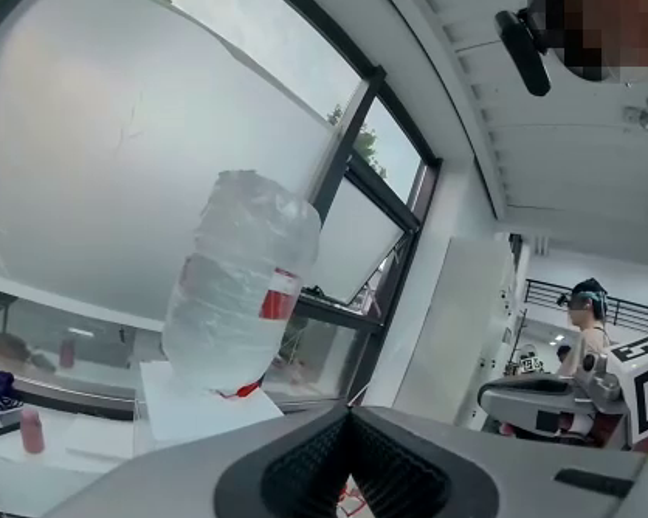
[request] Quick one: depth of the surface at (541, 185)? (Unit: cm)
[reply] Approx. 179.2 centimeters.
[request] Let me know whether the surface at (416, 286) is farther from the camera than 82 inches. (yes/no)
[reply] No.
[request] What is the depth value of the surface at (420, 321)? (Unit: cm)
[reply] Approx. 147.4 centimeters.
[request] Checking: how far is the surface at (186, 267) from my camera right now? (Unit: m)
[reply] Approx. 0.423 meters.
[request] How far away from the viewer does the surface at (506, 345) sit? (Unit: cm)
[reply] Approx. 170.0 centimeters.
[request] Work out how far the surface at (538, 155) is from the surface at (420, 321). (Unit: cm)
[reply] Approx. 186.6 centimeters.
